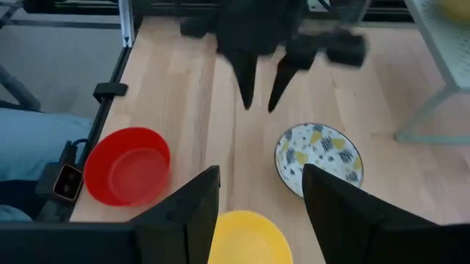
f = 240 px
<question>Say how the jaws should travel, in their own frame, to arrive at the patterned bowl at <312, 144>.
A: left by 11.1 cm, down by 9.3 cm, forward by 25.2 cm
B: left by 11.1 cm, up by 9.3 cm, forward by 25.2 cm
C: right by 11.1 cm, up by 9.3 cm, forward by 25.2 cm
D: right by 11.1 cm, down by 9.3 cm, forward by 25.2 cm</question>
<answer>D</answer>
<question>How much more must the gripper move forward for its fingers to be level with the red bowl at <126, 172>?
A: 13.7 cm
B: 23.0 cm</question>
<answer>B</answer>
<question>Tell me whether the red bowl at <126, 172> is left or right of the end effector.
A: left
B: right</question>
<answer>A</answer>
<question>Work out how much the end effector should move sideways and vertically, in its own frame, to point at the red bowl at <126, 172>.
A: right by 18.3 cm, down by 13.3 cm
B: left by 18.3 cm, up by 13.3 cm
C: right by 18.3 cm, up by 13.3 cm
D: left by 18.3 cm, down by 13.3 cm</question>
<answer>D</answer>
